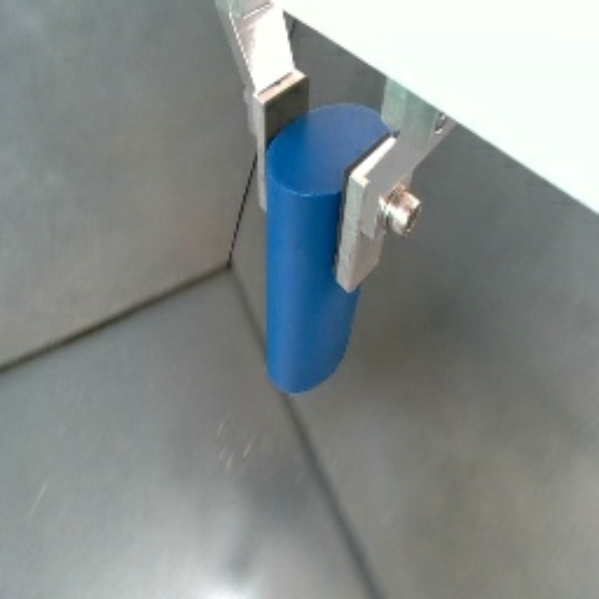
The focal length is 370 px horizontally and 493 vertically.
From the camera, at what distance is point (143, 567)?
0.23 m

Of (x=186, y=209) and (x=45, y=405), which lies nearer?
(x=45, y=405)

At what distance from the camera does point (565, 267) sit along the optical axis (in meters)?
0.18

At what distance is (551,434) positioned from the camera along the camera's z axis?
17.5cm

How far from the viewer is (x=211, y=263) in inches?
13.35

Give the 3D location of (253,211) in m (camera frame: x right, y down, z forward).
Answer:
(-0.035, -0.062, 0.335)

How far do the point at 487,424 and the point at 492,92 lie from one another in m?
0.16

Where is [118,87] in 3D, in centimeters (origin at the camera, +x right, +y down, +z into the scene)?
(-14.4, -13.3, 30.0)

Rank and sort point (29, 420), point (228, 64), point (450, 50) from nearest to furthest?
1. point (450, 50)
2. point (29, 420)
3. point (228, 64)

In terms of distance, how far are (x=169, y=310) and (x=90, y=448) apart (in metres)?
0.10

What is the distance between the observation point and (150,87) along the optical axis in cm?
30.9

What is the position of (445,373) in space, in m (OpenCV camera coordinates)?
(0.088, 0.031, 0.209)

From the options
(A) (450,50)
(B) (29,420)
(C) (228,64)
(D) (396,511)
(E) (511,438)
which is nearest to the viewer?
(A) (450,50)

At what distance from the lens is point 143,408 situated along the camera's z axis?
0.916 feet

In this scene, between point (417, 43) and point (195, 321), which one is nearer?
point (417, 43)

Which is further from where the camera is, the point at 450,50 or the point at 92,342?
the point at 92,342

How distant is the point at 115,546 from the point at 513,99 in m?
0.27

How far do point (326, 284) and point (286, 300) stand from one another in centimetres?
1.8

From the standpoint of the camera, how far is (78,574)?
224mm

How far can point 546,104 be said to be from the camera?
0.198 ft

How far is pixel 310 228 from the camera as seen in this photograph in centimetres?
12.6

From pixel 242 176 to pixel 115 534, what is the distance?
0.24 metres
